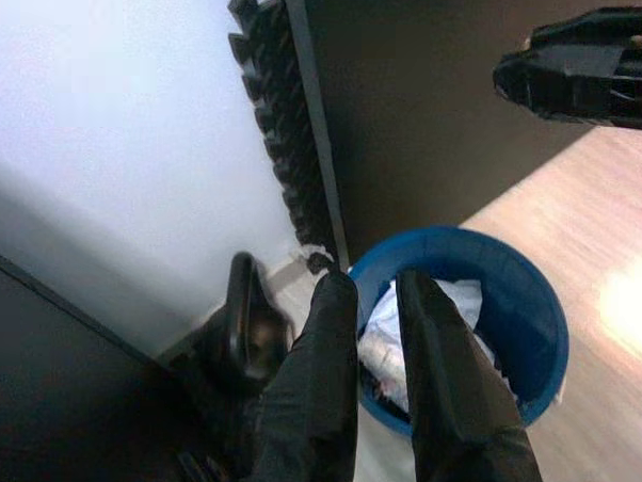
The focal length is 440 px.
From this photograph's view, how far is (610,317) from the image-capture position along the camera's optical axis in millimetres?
787

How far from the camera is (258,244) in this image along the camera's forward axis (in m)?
0.832

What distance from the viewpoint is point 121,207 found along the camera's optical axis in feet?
1.921

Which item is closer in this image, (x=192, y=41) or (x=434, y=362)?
(x=434, y=362)

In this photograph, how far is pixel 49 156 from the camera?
0.485 m

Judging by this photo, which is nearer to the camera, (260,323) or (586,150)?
(260,323)

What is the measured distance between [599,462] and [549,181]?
1.881 ft

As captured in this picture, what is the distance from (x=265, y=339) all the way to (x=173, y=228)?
0.252 m

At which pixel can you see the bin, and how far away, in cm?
[519,300], 61.1 cm

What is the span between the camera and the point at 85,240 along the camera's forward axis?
1.934 feet

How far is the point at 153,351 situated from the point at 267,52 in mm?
620

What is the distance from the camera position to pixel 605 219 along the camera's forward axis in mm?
904

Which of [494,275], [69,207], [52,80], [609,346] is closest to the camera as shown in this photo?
[52,80]

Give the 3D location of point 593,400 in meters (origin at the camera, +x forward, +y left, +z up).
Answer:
(0.717, -0.458, -0.268)

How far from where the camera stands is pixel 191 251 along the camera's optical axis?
0.734 metres

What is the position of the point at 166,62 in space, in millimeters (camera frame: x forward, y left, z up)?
(487, 170, 197)

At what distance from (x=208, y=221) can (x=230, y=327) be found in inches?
6.82

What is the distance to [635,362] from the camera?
741mm
